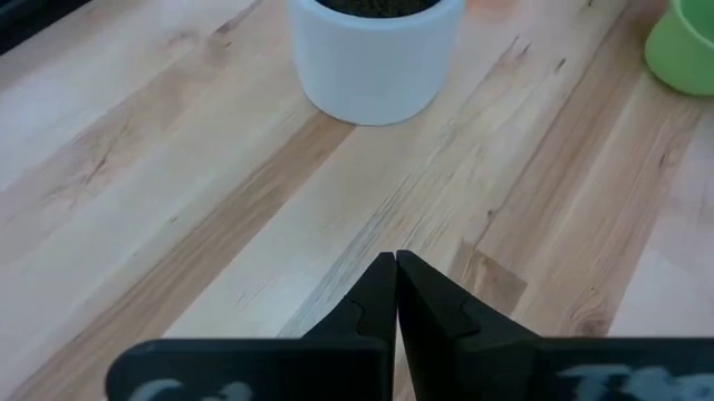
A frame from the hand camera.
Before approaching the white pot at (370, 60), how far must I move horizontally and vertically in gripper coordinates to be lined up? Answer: left: 0.5 centimeters / up: 6.1 centimeters
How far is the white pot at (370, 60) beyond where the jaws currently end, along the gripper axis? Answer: 9.7 centimeters
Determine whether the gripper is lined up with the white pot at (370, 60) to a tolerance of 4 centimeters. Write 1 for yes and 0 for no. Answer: 0
